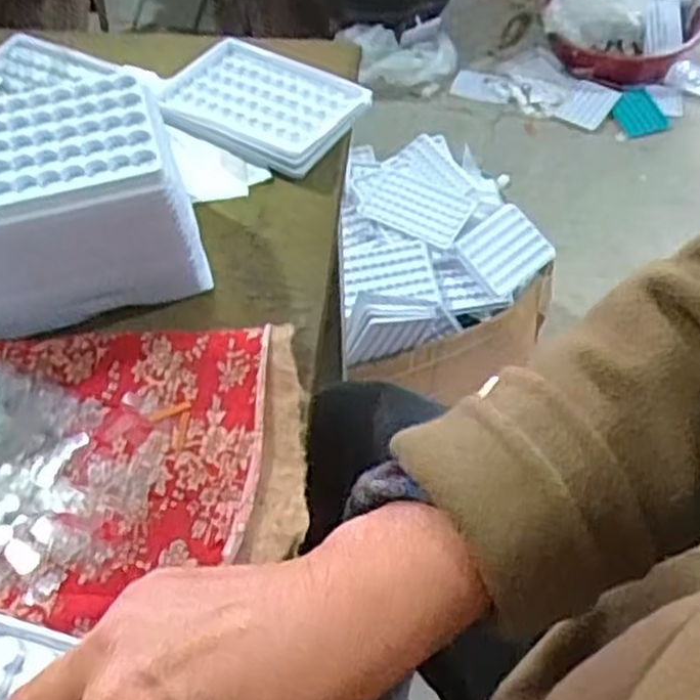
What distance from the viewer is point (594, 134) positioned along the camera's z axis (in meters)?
1.630

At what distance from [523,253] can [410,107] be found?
2.160 feet

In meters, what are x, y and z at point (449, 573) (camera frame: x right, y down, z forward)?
(0.033, 0.074, 0.265)

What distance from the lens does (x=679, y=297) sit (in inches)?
11.76

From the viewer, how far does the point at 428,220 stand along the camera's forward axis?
3.285 feet

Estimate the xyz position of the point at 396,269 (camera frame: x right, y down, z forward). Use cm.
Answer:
(5.6, -9.7, 96.7)

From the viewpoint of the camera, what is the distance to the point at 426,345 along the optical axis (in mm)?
976

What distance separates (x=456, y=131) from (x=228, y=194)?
1276 mm

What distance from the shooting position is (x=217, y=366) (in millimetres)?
418

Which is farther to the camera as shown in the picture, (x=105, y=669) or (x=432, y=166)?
(x=432, y=166)

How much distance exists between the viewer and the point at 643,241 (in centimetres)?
146.2

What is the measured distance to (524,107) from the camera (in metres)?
1.683

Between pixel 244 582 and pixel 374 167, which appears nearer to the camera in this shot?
pixel 244 582

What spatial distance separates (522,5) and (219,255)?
5.545ft

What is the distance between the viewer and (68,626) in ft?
1.134

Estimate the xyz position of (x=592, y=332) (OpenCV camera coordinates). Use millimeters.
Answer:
(94, -7, 309)

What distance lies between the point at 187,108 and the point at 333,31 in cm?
129.3

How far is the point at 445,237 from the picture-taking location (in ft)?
3.249

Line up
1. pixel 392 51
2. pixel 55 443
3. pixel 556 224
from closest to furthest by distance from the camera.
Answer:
pixel 55 443 → pixel 556 224 → pixel 392 51

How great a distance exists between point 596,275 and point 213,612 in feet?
4.125

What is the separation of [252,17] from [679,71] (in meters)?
0.894

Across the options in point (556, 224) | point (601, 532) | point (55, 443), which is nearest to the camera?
point (601, 532)

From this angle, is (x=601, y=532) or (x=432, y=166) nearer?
(x=601, y=532)
